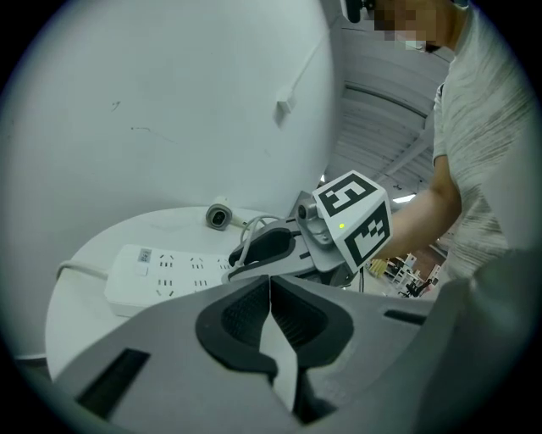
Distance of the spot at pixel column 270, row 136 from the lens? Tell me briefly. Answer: Close to 58.2 centimetres.
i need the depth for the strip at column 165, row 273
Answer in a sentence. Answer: It's 11.9 centimetres away.
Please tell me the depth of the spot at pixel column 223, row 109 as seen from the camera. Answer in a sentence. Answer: It's about 32.2 centimetres away.
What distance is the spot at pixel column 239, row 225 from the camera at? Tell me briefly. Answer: Close to 42.4 centimetres.
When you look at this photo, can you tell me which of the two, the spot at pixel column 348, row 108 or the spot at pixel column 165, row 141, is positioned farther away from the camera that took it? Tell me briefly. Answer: the spot at pixel column 348, row 108
